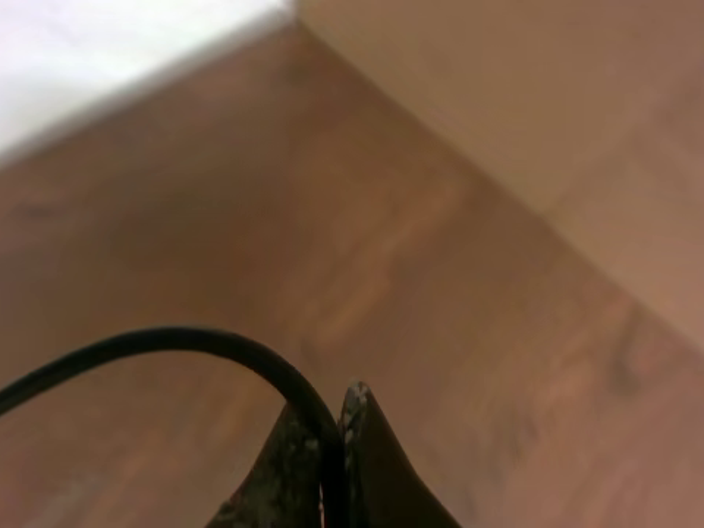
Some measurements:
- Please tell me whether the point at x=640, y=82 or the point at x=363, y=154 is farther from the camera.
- the point at x=363, y=154
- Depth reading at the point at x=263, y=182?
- 19.6 inches
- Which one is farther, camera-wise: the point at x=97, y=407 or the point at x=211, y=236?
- the point at x=211, y=236
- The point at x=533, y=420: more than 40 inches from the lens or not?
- no
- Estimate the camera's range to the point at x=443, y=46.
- 18.9 inches
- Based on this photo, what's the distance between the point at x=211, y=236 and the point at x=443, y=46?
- 11.8 inches
